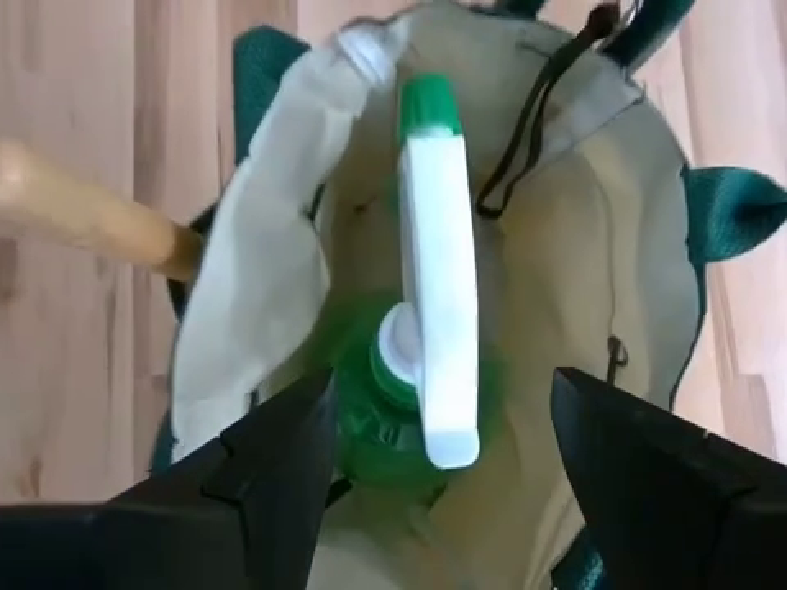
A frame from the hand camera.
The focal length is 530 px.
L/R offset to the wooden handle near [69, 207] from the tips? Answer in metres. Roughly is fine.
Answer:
left by 0.09 metres
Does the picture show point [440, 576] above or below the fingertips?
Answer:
below
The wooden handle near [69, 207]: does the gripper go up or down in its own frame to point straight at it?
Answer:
up
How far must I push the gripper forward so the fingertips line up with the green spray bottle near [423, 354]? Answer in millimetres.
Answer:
approximately 17 millimetres
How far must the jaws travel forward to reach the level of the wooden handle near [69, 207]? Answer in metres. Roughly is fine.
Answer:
approximately 0.02 metres
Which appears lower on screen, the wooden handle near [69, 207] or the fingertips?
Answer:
the fingertips
